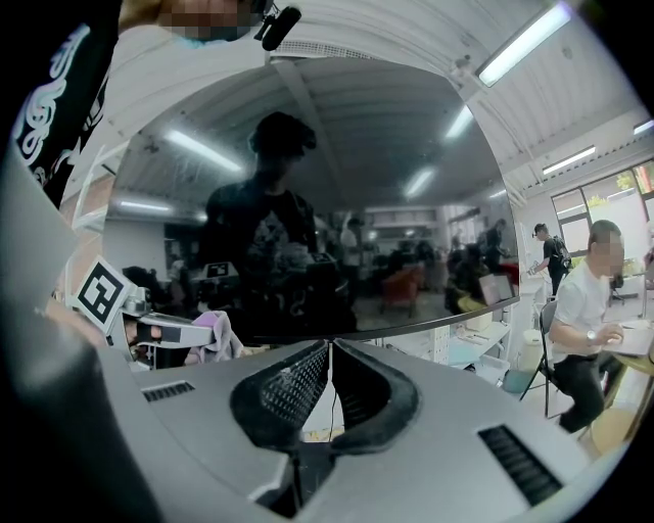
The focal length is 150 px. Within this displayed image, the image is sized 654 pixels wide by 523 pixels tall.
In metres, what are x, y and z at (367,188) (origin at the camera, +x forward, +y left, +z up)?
(0.233, -0.064, 0.120)

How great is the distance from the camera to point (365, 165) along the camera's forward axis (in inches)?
9.07

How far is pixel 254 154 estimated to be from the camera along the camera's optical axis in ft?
0.754

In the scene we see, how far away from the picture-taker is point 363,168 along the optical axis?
23.0cm

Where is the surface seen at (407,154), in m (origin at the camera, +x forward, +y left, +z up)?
(0.226, -0.142, 0.192)

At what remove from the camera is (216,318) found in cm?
17.7

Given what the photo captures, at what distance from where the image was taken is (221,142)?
22.8 cm

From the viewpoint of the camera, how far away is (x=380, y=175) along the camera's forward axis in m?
0.232

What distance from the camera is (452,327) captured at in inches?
36.98

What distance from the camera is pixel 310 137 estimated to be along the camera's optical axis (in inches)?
8.79

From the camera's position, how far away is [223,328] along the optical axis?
177 mm
